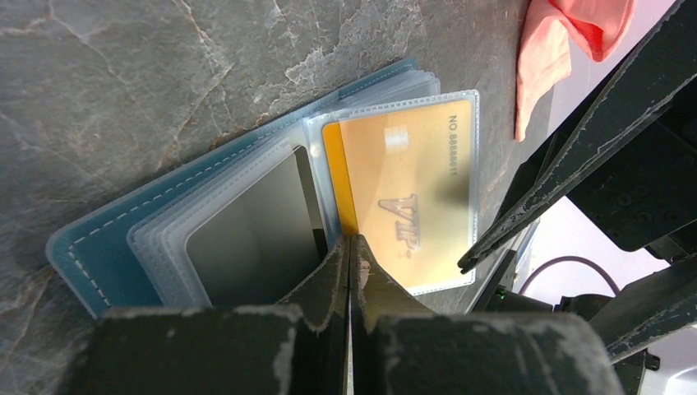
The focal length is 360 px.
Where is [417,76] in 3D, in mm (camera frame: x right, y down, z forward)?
(27, -51, 150)

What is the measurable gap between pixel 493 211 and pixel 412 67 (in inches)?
9.33

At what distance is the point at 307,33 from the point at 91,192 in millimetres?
81

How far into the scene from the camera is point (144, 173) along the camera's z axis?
87mm

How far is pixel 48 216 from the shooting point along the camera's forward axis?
0.073 m

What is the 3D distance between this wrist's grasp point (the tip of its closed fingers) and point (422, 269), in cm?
3.7

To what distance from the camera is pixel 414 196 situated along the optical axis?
5.55 inches

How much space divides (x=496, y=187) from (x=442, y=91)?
18.0 cm

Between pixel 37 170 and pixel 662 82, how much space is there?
0.553ft

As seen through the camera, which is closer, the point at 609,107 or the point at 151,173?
the point at 151,173

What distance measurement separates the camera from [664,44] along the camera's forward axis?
11.0cm

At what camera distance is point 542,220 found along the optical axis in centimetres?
65.8

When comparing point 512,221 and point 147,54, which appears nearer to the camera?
point 147,54

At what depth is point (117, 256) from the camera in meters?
0.079

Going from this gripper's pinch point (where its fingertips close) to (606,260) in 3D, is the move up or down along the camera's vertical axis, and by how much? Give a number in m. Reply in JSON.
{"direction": "down", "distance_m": 0.088}

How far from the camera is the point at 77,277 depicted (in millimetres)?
76

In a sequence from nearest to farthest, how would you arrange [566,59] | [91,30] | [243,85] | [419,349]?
[419,349]
[91,30]
[243,85]
[566,59]

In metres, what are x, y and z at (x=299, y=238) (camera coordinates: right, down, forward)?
(-0.018, 0.013, 0.120)

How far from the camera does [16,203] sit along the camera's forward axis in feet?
0.227

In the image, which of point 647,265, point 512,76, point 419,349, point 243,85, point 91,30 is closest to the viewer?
point 419,349

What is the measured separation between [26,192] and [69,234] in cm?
1.1

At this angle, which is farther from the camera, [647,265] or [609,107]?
[647,265]

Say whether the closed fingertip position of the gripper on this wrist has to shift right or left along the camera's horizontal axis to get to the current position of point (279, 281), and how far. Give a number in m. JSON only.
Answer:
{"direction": "left", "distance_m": 0.022}

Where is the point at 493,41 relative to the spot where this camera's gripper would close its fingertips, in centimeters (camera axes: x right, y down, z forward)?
(10.8, -13.8, 12.0)

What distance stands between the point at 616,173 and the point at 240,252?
0.500 feet

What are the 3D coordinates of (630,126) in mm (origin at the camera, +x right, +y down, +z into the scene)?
(90, -23, 114)

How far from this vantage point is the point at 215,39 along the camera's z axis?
95mm
